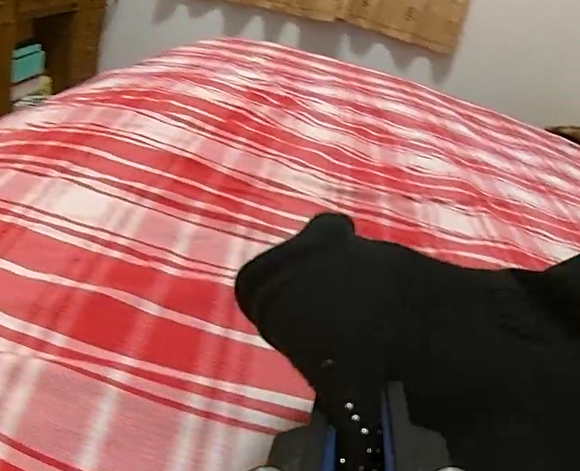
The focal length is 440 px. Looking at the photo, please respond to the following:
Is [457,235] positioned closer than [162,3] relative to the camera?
Yes

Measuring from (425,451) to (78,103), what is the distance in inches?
20.78

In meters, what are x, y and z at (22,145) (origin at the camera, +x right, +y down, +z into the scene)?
(-0.259, -0.091, 0.361)

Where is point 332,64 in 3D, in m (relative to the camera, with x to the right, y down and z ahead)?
(0.115, -0.521, 1.263)

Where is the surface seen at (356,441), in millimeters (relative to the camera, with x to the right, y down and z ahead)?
(15, 49, 97)

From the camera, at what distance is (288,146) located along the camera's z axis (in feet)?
1.716

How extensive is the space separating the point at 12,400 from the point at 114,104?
397 millimetres

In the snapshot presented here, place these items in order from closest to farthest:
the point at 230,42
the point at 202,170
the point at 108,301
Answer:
the point at 108,301, the point at 202,170, the point at 230,42

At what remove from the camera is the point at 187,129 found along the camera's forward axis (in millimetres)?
467

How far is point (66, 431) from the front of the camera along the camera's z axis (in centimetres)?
16.0

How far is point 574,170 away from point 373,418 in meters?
1.130

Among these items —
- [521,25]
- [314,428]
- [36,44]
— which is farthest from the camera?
[521,25]

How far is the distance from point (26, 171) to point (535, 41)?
2.475 meters

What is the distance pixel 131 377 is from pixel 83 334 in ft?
0.122

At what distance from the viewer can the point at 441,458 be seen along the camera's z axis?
0.254 ft

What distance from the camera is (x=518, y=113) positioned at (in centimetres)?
219.0

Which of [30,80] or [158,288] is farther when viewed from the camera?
[30,80]

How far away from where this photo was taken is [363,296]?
4.94 inches

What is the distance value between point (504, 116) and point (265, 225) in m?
1.339

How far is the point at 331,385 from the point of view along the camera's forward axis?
4.14 inches

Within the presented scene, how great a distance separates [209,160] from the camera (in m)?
0.428

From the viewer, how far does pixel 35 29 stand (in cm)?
177.2

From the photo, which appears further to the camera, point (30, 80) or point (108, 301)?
point (30, 80)
